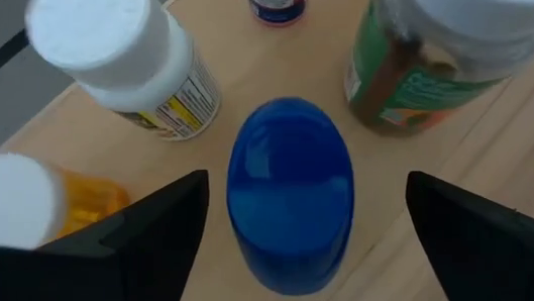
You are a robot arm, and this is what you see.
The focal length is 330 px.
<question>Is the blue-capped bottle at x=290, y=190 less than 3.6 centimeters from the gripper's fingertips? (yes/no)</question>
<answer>Yes</answer>
